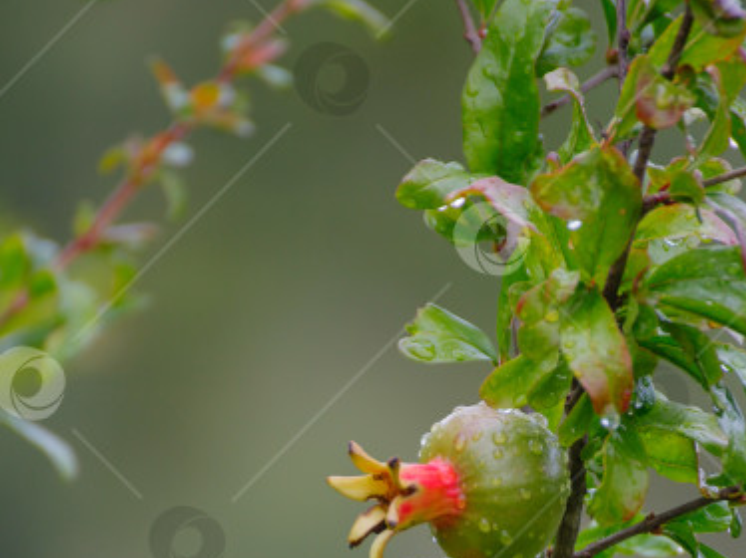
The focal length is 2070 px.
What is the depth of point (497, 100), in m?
0.462
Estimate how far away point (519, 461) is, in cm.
44.0
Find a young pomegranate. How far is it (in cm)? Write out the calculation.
Location: (467, 489)
Opposite edges: (338, 491), (567, 477)
Apparent size = sqrt((567 - 338)**2 + (491 - 477)**2) = 229 px
True size ~ 4.9 cm
Distance from the camera = focal length * true size / apparent size = 2070 * 4.9 / 229 = 44.3 cm
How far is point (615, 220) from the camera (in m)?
0.420
